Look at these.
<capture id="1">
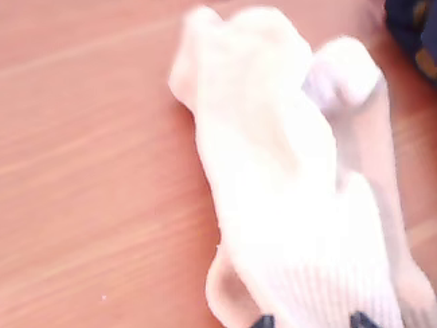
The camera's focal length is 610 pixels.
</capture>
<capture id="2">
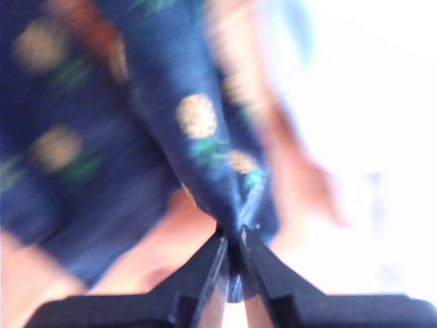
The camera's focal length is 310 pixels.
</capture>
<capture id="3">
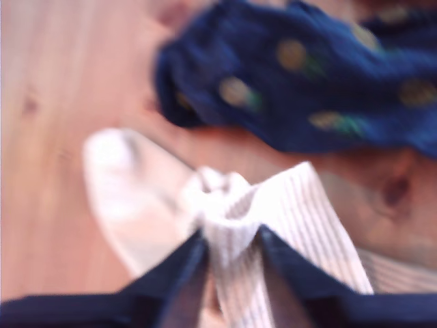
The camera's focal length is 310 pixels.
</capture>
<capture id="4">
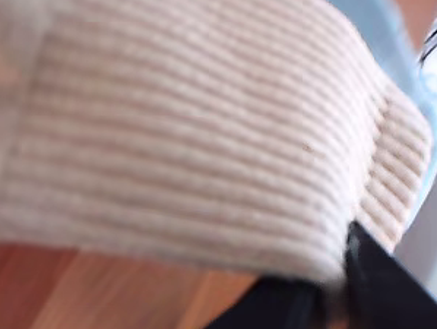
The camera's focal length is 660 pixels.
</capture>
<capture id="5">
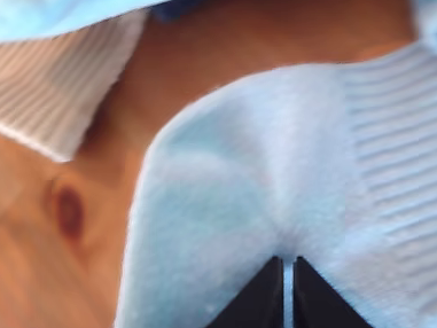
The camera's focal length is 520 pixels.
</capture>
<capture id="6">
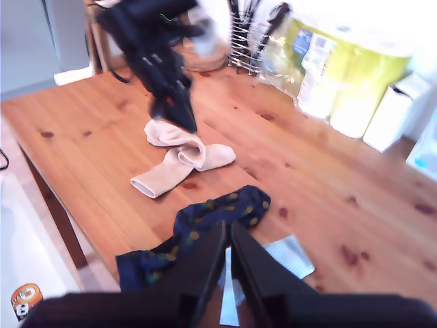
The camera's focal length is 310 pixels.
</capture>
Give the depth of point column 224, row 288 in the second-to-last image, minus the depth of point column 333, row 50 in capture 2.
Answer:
-6.6 cm.
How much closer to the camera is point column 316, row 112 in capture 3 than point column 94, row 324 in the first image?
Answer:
6.0 cm.
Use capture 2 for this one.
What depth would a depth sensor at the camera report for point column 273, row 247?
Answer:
~20.8 cm.
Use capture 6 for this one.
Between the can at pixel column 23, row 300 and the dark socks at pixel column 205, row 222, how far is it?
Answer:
~26.6 cm.
